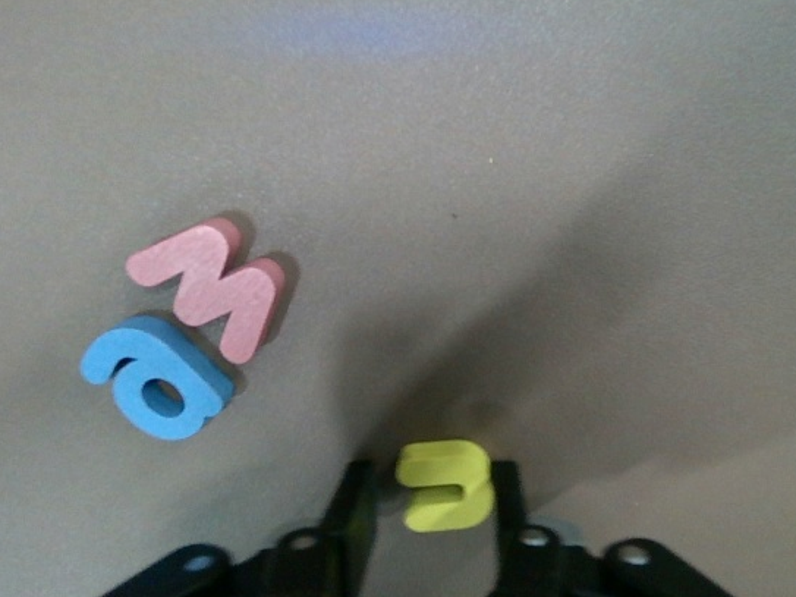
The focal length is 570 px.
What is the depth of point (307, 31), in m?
0.122
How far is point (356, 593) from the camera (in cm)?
13.4
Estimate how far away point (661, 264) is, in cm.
13.7
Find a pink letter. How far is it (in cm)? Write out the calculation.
Pixel: (200, 251)
Opposite edges: (167, 238), (268, 323)
Apparent size = √((268 - 167)² + (323 - 238)²) = 132 px
True size ≈ 3.0 cm
Depth = focal length · true size / apparent size = 570 · 3.0 / 132 = 13.0 cm
